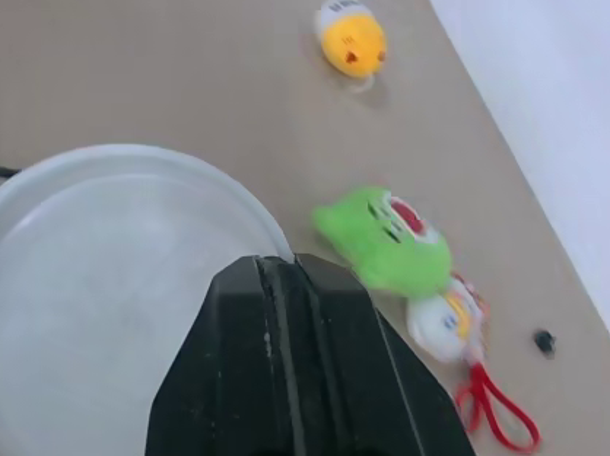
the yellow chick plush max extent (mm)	87
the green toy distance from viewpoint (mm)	406
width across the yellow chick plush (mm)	59
